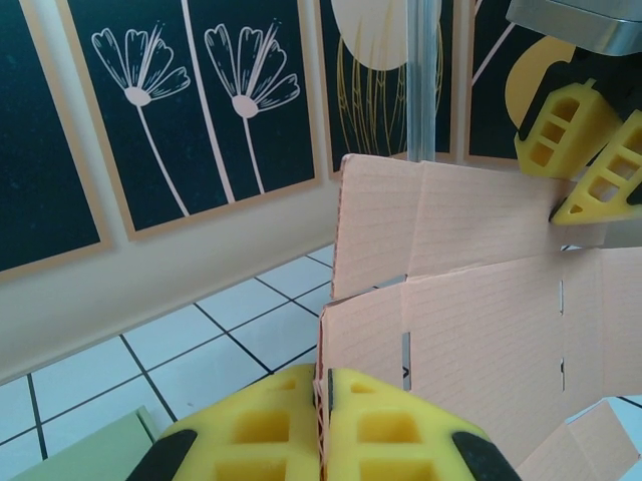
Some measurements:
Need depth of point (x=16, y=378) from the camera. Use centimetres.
I'd estimate 45 centimetres.
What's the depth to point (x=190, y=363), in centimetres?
Looks like 44 centimetres.
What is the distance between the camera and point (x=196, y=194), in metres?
The depth is 0.56 metres.
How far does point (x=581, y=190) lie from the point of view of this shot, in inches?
Around 7 inches.
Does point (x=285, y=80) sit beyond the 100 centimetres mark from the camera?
no
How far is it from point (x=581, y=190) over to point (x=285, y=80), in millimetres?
Approximately 514 millimetres.
